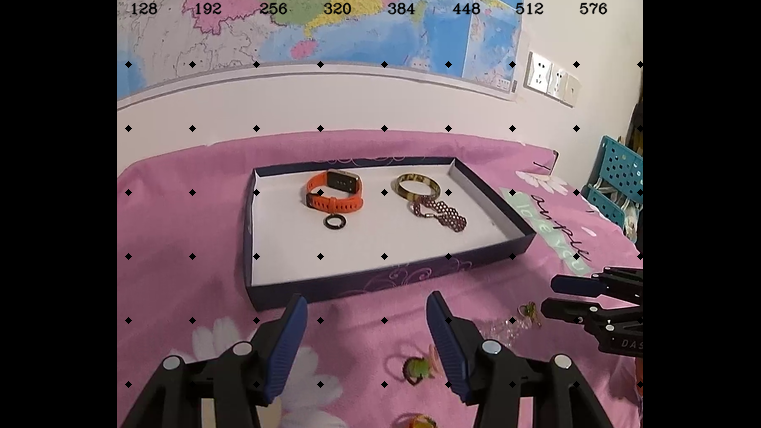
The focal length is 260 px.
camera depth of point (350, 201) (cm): 28
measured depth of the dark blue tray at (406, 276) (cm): 21
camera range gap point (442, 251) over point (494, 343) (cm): 19
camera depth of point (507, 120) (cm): 51
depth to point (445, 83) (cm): 42
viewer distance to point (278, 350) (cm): 7
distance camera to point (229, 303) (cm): 18
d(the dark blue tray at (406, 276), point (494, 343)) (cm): 14
